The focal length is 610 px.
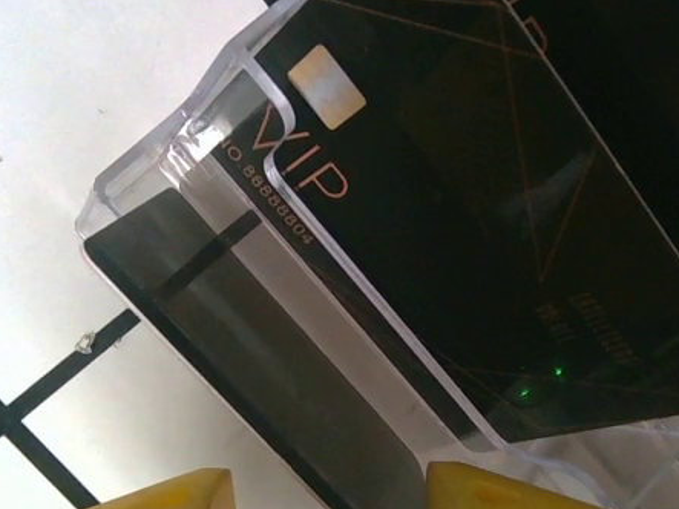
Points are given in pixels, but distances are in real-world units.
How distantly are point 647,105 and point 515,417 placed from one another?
0.188 ft

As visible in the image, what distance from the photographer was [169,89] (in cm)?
12.9

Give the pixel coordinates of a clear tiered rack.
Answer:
(155, 175)

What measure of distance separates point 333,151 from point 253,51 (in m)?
0.019

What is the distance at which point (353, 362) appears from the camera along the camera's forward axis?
139 mm

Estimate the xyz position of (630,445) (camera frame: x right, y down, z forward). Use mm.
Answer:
(51, 34, 108)

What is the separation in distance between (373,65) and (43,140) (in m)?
0.073

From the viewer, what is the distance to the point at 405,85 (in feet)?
0.278

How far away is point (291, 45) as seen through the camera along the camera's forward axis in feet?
0.288

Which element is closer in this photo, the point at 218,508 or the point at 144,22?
the point at 218,508

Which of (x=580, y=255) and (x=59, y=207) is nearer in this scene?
(x=580, y=255)

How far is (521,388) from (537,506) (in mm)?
34

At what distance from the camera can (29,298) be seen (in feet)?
0.385

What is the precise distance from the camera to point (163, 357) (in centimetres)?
12.6

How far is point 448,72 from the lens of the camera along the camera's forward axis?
8.1 cm

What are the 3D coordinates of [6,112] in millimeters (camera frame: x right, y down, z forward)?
(-66, -28, 117)

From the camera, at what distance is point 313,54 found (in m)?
0.088
